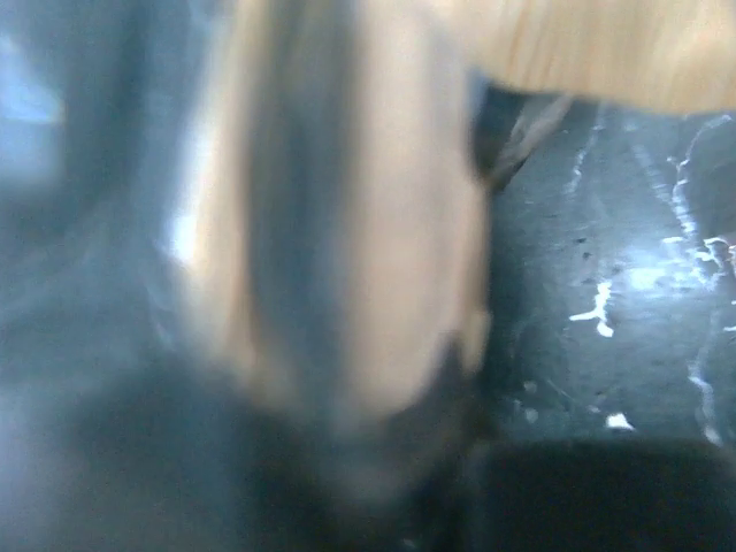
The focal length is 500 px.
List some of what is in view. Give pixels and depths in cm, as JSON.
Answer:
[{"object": "tan filter", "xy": [406, 230], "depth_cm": 14.3}, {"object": "wood collar", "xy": [607, 47], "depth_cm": 12.8}]

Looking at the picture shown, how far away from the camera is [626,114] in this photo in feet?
0.431

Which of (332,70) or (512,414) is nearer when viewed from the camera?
(332,70)

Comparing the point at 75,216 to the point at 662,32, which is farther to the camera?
the point at 75,216

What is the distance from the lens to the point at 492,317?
148 mm

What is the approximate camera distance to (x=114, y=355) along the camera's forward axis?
0.167 m

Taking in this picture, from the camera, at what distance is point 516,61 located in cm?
12.9

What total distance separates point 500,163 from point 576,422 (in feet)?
0.277

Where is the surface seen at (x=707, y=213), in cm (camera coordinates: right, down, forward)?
(9.6, -1.8, 13.4)

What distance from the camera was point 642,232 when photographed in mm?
138

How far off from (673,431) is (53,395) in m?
0.205

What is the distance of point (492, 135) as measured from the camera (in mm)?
134

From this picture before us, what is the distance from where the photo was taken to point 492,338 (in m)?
0.149

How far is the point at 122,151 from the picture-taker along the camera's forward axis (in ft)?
0.494

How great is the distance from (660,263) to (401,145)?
0.269 ft

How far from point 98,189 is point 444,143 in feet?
0.345

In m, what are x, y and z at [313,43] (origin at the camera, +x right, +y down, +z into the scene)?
(-0.014, -0.062, 0.134)
